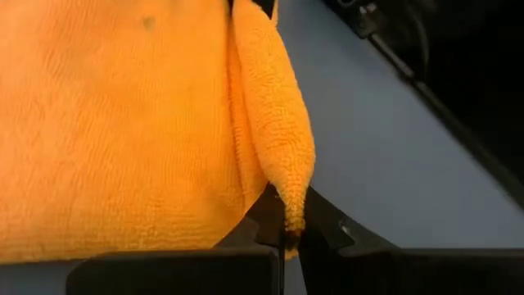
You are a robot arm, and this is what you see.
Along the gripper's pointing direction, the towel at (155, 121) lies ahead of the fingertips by 28 millimeters.
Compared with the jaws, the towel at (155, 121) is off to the left.
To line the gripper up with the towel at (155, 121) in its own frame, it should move 63 millimeters to the left and 24 millimeters up.
